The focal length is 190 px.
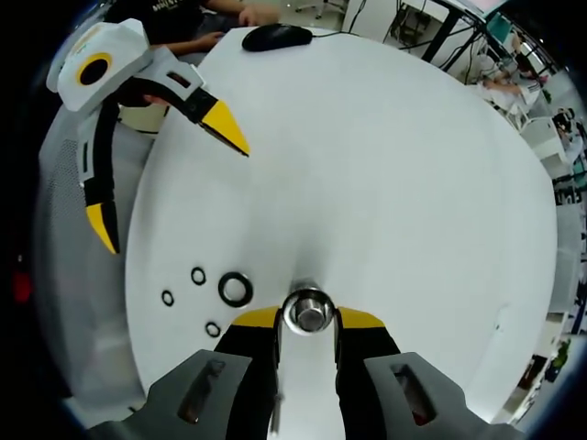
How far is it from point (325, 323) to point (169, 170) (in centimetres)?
22.3

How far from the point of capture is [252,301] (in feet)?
0.567

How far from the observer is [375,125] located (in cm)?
19.6

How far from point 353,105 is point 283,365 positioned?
30.5 cm

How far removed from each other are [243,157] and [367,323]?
18.3 centimetres

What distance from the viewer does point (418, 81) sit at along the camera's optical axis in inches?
8.29

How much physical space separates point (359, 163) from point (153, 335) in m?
0.322

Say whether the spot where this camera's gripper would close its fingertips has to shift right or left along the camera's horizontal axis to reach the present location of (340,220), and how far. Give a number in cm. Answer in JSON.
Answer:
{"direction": "right", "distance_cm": 3.5}

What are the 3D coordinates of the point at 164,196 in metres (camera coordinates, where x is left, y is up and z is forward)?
(0.154, 0.032, 0.182)

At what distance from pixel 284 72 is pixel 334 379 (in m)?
0.383

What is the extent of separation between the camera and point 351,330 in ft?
0.259

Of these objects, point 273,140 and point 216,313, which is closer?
point 216,313

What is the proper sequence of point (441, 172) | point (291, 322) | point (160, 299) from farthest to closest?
point (441, 172) > point (160, 299) > point (291, 322)

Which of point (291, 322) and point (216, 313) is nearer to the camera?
point (291, 322)

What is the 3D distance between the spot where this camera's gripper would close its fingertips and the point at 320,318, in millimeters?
18

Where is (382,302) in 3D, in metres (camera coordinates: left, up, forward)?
(-0.084, -0.079, 0.175)

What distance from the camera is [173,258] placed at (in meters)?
0.175

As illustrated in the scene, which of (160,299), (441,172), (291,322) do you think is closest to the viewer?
(291,322)

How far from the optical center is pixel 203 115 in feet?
0.379

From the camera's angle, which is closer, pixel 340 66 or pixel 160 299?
pixel 160 299

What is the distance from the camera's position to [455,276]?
179mm

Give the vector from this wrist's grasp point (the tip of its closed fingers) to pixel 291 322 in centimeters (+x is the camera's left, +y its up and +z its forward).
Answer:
(1.0, -0.2, -1.0)

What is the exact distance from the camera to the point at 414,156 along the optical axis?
0.193m

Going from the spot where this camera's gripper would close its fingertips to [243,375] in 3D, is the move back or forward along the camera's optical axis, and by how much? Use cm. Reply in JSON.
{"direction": "back", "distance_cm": 8.0}

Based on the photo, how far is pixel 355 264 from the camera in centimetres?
17.9

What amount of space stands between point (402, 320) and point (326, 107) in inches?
10.04

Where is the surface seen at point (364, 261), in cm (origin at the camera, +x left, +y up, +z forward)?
(-6.2, -3.6, 17.9)
